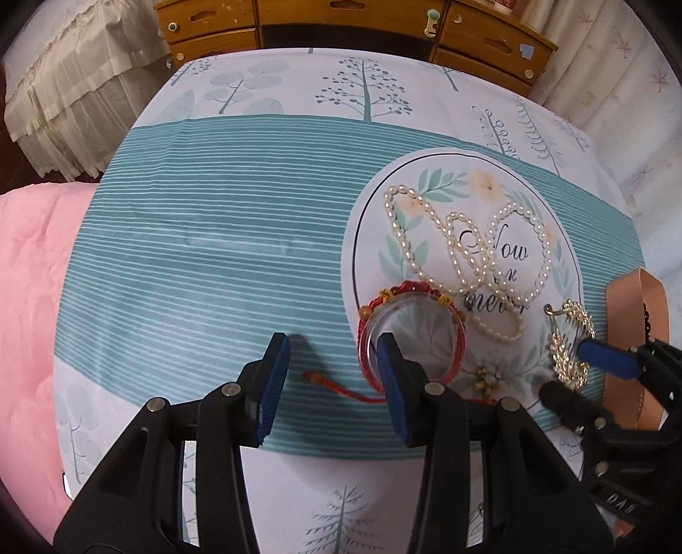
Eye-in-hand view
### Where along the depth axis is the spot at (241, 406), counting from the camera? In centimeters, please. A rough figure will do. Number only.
7

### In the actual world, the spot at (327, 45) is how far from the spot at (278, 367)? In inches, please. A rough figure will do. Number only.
32

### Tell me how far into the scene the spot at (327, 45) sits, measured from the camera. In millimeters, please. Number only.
557

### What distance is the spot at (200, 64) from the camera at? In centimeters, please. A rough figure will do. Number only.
23

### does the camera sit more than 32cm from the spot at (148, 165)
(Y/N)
N

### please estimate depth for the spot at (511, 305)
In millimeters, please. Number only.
143

